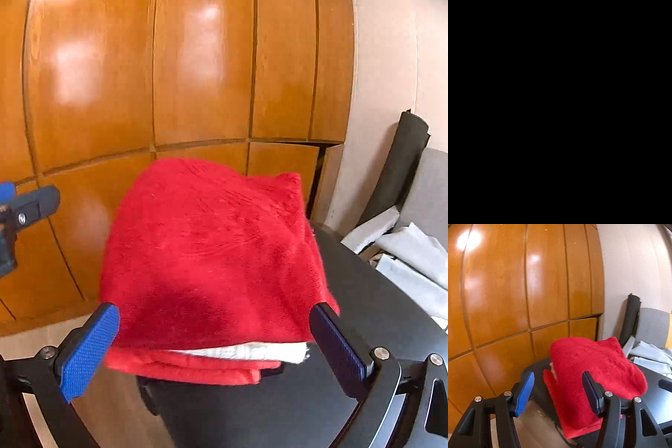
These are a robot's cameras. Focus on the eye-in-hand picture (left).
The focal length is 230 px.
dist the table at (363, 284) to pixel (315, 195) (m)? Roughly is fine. 0.92 m
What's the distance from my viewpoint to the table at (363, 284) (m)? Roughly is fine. 0.48 m
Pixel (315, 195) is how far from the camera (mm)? 1316 mm
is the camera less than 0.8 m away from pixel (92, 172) yes
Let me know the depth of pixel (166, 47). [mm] 552 mm
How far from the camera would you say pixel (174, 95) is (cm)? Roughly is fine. 66 cm
